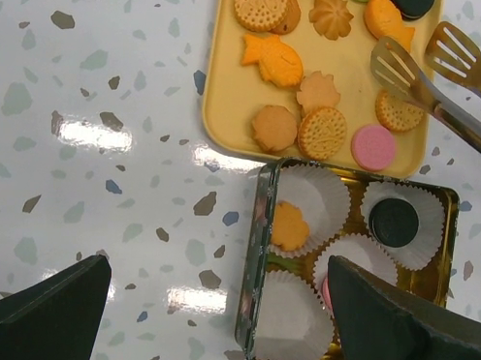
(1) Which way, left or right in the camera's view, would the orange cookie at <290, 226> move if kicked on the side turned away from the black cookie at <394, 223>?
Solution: right
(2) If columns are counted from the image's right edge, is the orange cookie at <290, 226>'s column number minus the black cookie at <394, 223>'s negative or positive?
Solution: positive
